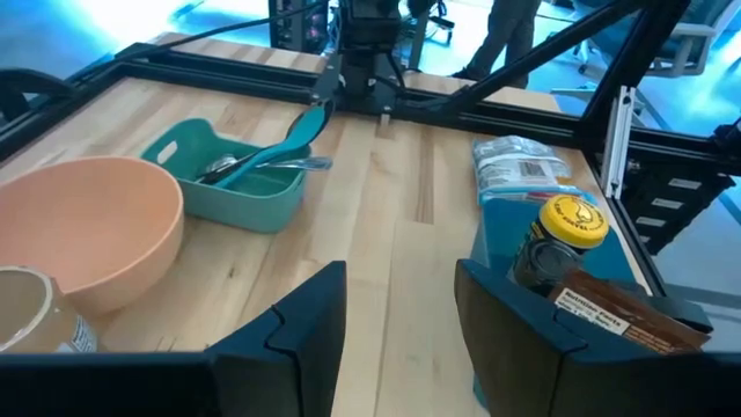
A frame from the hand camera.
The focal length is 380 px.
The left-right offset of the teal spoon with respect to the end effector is 7.7 centimetres left.
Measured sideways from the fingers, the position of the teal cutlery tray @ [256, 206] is 11.9 centimetres left.
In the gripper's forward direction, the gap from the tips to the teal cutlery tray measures 23.2 centimetres.
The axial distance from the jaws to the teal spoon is 30.2 centimetres.
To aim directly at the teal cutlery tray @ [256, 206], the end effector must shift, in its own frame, down.
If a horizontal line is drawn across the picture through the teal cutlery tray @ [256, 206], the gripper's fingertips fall below it.
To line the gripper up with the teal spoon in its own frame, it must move 0.9 centimetres up.
